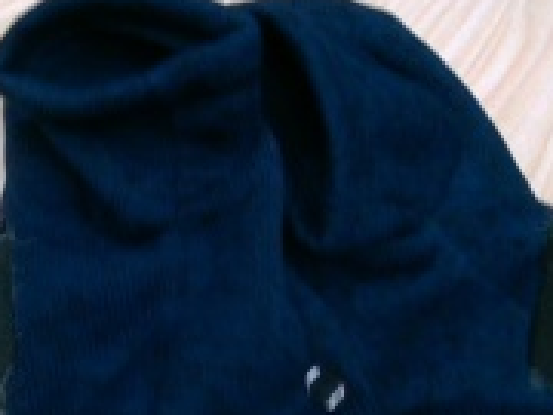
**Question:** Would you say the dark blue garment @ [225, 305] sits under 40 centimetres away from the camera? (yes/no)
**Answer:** Yes.

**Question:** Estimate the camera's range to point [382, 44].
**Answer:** 25.9 centimetres.

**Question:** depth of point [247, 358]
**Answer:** 18.2 centimetres.

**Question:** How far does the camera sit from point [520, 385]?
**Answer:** 20.0 centimetres.

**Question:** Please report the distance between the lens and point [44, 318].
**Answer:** 18.2 centimetres.

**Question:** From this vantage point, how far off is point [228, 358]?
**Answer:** 18.1 centimetres.

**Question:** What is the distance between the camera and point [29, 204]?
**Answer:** 20.6 centimetres.

